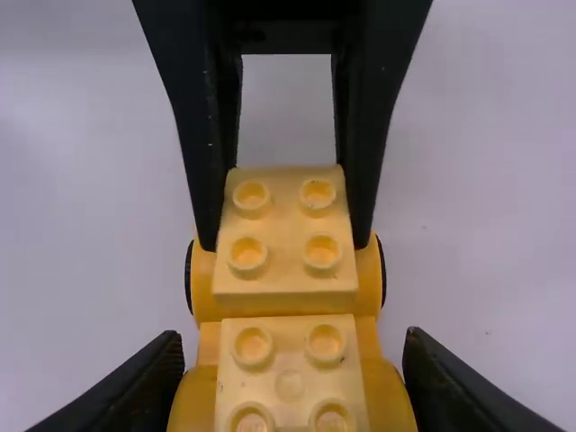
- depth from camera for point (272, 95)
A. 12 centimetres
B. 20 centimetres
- B. 20 centimetres
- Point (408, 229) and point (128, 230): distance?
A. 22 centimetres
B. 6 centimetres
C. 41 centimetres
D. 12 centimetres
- D. 12 centimetres
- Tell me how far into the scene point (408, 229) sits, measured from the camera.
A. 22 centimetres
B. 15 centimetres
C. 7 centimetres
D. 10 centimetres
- B. 15 centimetres
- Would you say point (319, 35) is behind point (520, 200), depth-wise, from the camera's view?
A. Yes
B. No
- B. No
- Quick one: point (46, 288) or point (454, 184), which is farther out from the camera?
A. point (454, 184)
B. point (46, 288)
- A. point (454, 184)
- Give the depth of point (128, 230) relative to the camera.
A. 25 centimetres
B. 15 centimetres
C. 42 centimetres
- B. 15 centimetres
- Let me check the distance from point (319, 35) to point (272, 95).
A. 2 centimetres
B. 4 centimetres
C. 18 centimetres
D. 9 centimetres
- D. 9 centimetres
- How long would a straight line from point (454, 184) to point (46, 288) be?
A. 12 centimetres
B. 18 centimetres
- B. 18 centimetres
